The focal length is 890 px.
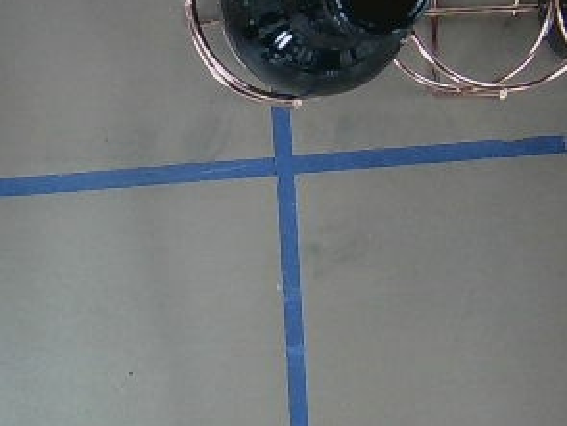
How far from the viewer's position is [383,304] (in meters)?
0.501

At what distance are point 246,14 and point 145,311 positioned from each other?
22.2cm

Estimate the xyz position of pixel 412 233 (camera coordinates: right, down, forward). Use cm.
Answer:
(7.0, 1.1, 49.8)

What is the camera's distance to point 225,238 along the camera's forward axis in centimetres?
48.8

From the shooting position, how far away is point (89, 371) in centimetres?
48.8

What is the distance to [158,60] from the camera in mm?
474

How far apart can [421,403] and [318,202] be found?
0.129 metres

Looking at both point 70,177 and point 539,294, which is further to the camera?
point 539,294

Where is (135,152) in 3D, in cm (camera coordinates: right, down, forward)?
(-8.0, -3.3, 47.8)

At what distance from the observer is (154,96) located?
1.560 feet

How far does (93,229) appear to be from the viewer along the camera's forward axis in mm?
480

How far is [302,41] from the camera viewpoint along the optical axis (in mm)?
309

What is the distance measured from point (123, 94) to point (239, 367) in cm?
16.3

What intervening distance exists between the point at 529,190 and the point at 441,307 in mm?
80

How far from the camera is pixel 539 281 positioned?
50.9cm

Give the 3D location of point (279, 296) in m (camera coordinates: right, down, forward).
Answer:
(-0.002, 0.046, 0.495)

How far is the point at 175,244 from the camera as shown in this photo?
485 mm

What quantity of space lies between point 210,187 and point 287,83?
0.162m

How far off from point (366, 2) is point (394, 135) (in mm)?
265

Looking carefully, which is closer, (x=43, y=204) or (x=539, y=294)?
(x=43, y=204)

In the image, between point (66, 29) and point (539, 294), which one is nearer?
point (66, 29)
